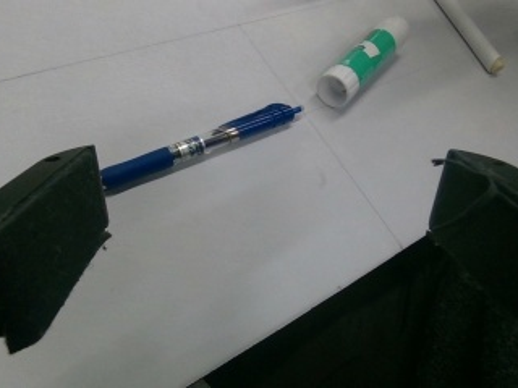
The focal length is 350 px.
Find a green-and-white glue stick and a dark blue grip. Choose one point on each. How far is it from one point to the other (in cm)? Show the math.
Green-and-white glue stick: pixel (340, 81), depth ~ 22.9 cm
Dark blue grip: pixel (123, 173), depth ~ 18.6 cm
Offset in the image plane ~ 14.1 cm
Depth offset = 22.9 - 18.6 = 4.3 cm
Total distance = sqrt(offset in the image plane**2 + depth offset**2) = sqrt(14.1**2 + 4.3**2) = 14.7 cm
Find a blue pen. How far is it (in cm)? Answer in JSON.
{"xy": [274, 117], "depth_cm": 22.4}
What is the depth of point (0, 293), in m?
0.06
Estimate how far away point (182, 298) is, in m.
0.17
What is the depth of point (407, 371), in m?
0.23
